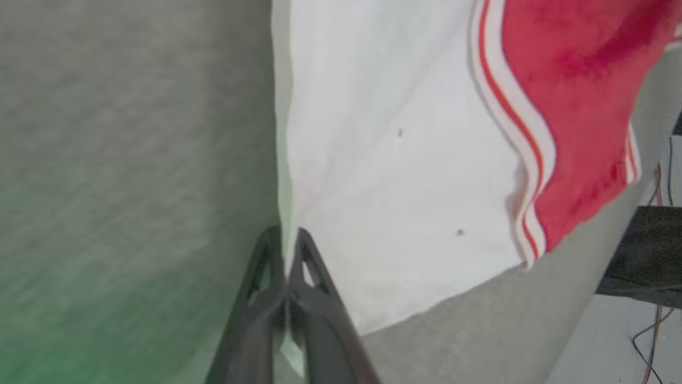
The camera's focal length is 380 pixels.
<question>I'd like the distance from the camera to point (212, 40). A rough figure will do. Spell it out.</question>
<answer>ninety-three millimetres</answer>
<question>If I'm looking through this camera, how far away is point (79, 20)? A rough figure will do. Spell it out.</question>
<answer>seventy-five millimetres</answer>
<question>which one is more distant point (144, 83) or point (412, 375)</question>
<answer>point (412, 375)</answer>
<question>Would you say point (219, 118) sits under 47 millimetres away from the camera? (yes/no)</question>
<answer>no</answer>
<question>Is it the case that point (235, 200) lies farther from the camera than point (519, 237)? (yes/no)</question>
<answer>no</answer>
